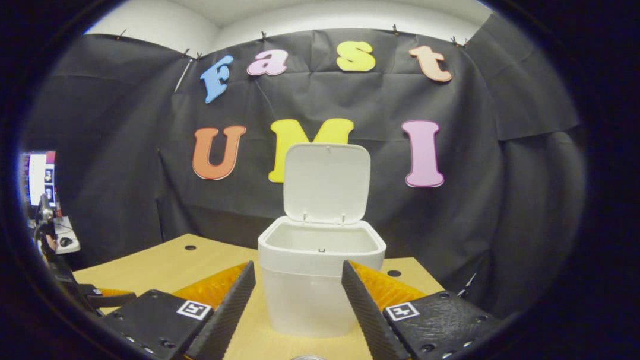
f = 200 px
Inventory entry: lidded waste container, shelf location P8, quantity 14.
Give the range difference of the point at [185, 190] relative to the point at [386, 57]. (in m) Leave out the unit.
=> 0.108
From this vantage point, how far off is the point at [433, 268]? (in m) Leave out the unit.
=> 0.675
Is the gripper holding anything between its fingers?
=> No, the gripper's fingers are open and not holding anything.
Tell me: the point at [332, 145] or the white plastic bin near [319, 282], which is nearer the camera?
=> white plastic bin near [319, 282]
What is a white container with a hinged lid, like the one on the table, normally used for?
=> It is normally used for holding rubbish until it is emptied.
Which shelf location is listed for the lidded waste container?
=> The listed shelf location is P8.
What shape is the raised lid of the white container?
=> The lid is roughly square with rounded corners.
What's the depth of the point at [231, 251] in this frame? (in m) Leave out the unit.
=> 0.718
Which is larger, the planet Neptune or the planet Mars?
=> Neptune is larger.
